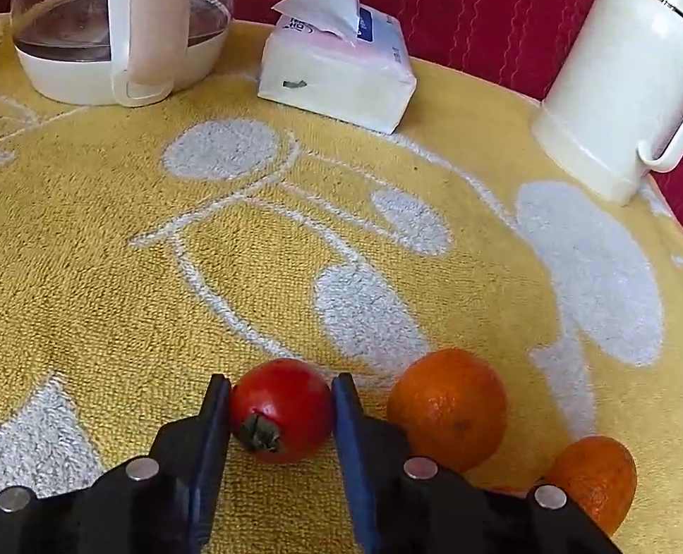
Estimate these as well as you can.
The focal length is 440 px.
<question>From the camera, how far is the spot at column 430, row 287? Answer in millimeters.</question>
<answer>183</answer>
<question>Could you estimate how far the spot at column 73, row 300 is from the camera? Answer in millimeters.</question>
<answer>129</answer>
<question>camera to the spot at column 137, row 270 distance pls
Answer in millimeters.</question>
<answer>144</answer>
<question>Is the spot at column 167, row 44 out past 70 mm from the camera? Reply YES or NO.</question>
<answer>YES.</answer>
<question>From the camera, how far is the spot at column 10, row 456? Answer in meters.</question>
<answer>0.092</answer>
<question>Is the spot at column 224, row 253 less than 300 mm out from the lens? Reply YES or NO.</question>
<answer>YES.</answer>
